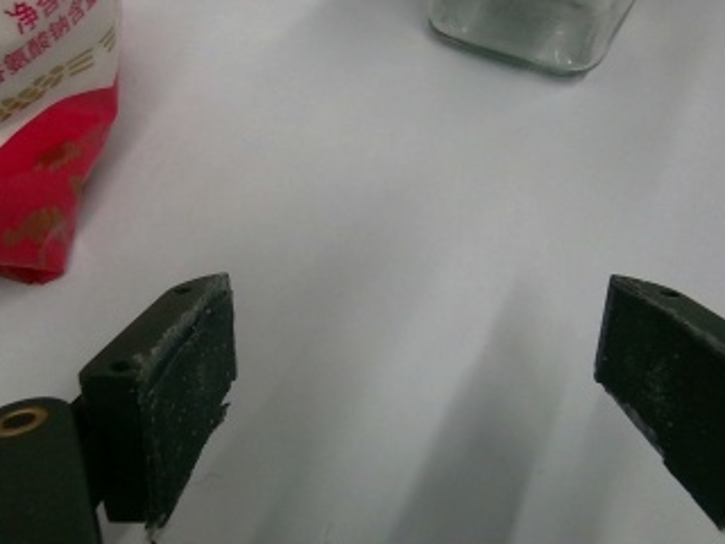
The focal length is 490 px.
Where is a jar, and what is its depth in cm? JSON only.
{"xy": [535, 28], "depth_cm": 20.0}
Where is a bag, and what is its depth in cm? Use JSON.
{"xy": [1, 125], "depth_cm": 10.2}
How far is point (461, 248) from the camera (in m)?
0.148
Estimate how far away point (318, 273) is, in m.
0.138
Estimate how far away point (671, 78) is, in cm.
20.2
